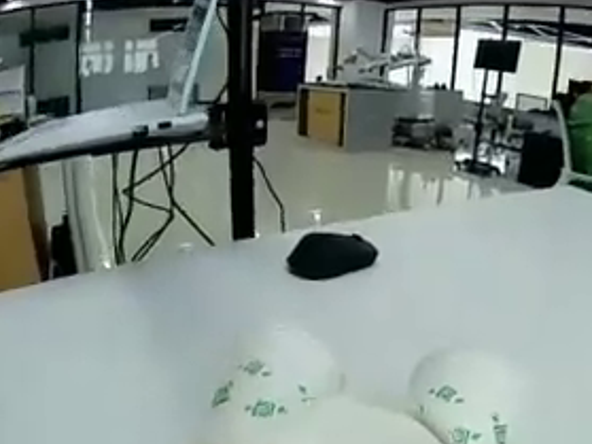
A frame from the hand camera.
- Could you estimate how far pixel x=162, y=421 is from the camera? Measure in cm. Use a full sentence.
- Pixel x=162, y=421 lies at roughly 26.8 centimeters from the camera.
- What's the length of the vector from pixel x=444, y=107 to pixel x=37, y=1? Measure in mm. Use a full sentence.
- The segment joining pixel x=444, y=107 and pixel x=37, y=1 has a length of 5592 millimeters.
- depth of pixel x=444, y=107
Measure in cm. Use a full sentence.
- Pixel x=444, y=107 lies at roughly 489.1 centimeters from the camera.
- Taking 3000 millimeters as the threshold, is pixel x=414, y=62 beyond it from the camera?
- yes
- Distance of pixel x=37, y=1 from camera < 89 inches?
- no
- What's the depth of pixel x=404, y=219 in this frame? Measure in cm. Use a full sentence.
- The range from the camera to pixel x=404, y=219 is 64.4 centimeters.
